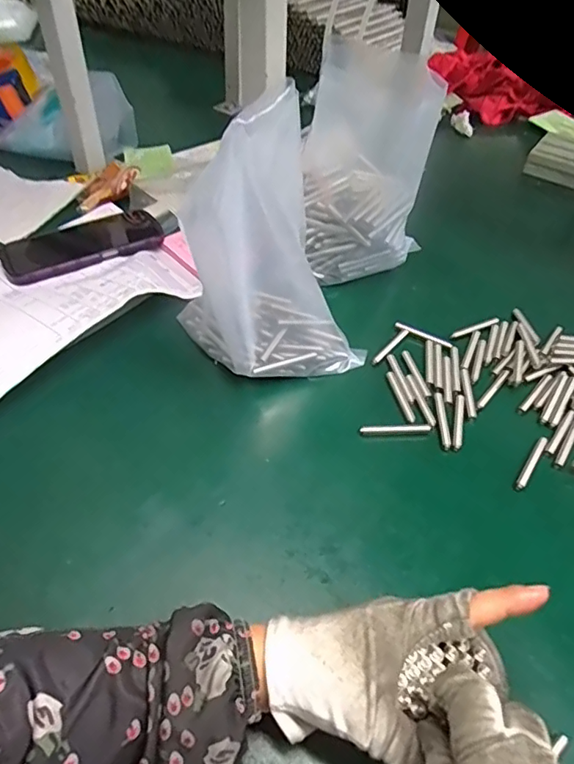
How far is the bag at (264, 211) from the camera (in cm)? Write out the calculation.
Endpoints: (266, 91), (339, 373)
True span ≈ 23.6 cm
Span in the image = √((339 - 266)² + (373 - 91)²) = 291 px
Focal length ≈ 550 px
Depth = focal length × true span / span in the image = 550 × 23.6 / 291 = 44.6 cm
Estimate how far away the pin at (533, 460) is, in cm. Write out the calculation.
Endpoints: (544, 436), (517, 491)
True span ≈ 4.8 cm
Span in the image = √((544 - 517)² + (491 - 436)²) = 61 px
Depth = focal length × true span / span in the image = 550 × 4.8 / 61 = 43.3 cm
